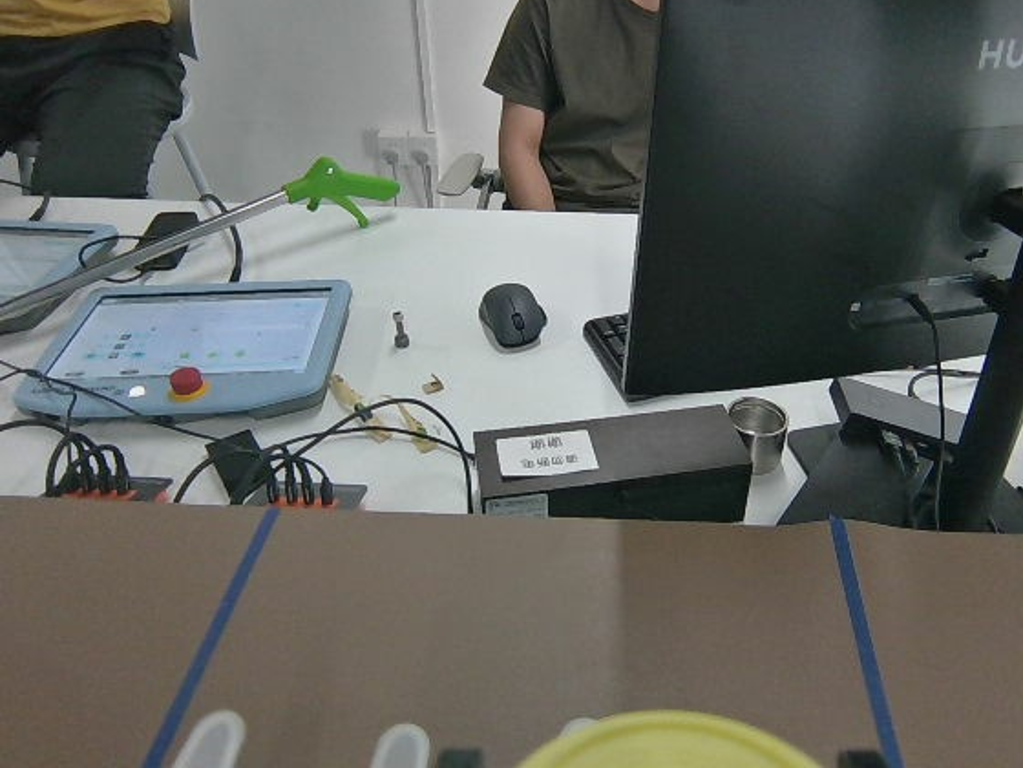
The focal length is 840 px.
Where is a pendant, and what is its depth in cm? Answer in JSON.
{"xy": [185, 341], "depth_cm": 89.6}
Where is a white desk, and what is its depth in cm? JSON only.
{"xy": [366, 277], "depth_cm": 106.8}
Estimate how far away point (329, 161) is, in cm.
110.2
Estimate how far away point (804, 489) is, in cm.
71.7
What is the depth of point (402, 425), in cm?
83.1
